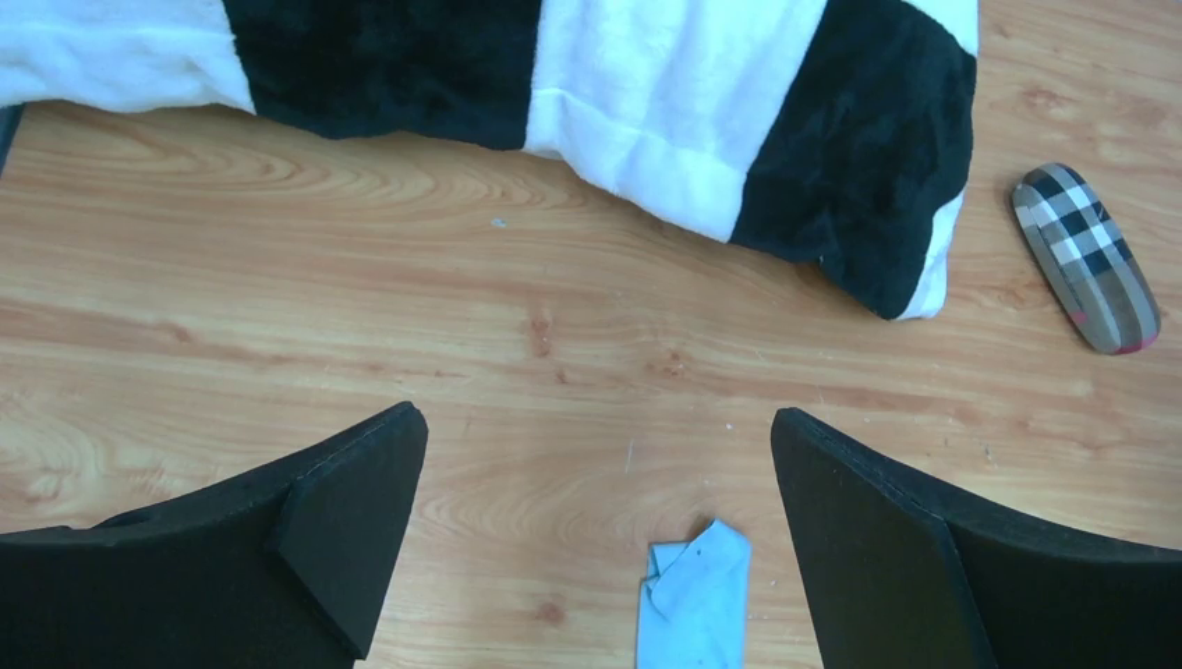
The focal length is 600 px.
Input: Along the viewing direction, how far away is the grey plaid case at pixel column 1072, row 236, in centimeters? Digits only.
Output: 44.9
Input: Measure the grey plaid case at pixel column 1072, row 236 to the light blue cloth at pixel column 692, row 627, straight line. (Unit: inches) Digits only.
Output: 15.8
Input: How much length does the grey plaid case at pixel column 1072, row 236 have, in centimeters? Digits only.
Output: 15.5
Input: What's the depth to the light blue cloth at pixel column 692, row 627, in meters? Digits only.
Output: 0.366
